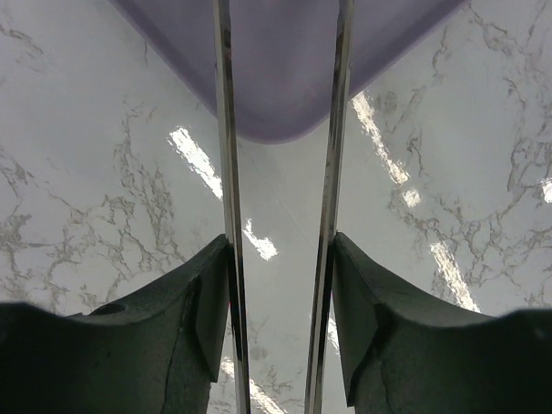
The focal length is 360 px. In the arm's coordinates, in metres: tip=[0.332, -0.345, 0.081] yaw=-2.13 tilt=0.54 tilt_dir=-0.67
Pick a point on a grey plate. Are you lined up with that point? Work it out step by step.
Grey plate: at (283, 15)
Spot straight below the gripper: (273, 191)
Error right in the image ~ 0.005 m
Error up in the image ~ 0.093 m
Image right, in the arm's axes = (cos(yaw), sin(yaw)) = (cos(-2.13), sin(-2.13)) = (-0.531, -0.848)
Image up, in the arm's axes = (-sin(yaw), cos(yaw)) = (0.848, -0.531)
Move = error right * image right + error up * image up = 0.005 * (-0.531, -0.848) + 0.093 * (0.848, -0.531) = (0.076, -0.054) m
Target = tip + move = (0.332, -0.345) + (0.076, -0.054) = (0.408, -0.399) m
Distance to move = sqrt(0.076**2 + (-0.054)**2) = 0.093 m
Lined up (within 0.02 m)? 0.093 >= 0.02, so no
